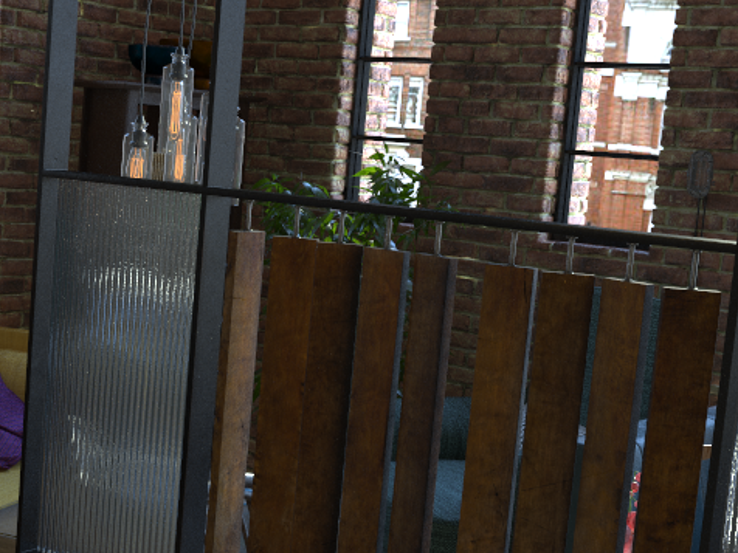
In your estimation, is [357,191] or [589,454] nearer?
[589,454]

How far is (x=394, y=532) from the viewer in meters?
1.70

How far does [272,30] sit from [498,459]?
4.19 metres

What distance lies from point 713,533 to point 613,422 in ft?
0.51

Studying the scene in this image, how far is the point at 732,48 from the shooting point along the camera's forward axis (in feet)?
14.9

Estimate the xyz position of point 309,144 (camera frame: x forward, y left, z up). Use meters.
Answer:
(5.49, 0.24, 0.53)

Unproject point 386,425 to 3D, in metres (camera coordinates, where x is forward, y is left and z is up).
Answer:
(1.69, -0.02, -0.18)

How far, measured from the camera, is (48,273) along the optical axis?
2.05m

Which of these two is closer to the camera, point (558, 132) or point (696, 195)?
point (696, 195)

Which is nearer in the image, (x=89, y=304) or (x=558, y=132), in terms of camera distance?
(x=89, y=304)

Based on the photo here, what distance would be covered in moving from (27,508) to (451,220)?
0.88 metres

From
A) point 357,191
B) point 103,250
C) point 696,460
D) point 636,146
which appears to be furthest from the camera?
point 357,191

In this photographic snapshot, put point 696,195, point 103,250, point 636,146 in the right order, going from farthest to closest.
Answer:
point 636,146 → point 696,195 → point 103,250

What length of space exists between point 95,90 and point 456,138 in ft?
4.45

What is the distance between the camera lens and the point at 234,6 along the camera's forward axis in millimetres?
1832

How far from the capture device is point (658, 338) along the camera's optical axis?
148 centimetres

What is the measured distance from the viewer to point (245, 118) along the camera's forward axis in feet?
18.0

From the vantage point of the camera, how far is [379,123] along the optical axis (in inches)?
215

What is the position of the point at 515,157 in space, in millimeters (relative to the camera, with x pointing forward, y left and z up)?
(4982, -518, 427)

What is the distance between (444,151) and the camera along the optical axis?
514cm

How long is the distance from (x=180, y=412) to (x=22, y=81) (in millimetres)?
3313

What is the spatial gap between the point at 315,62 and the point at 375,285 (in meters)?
3.86

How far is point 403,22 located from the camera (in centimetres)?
539
